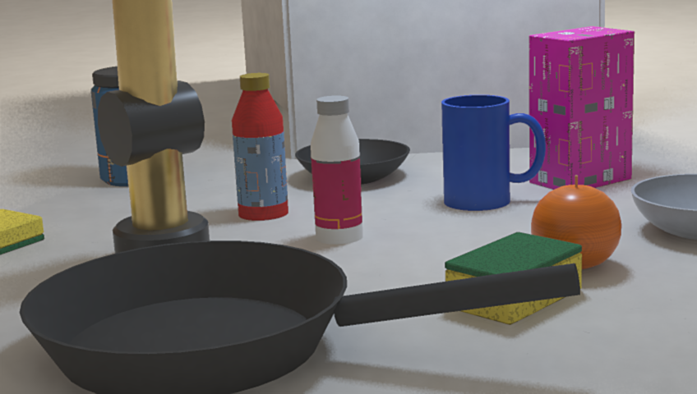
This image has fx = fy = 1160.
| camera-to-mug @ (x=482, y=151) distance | 1168 mm |
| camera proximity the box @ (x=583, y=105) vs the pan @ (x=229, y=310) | the pan |
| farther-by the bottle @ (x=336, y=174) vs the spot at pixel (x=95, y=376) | 302 mm |
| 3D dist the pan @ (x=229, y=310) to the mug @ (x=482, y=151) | 359 mm |
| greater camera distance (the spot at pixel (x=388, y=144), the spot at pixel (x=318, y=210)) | the spot at pixel (x=388, y=144) |
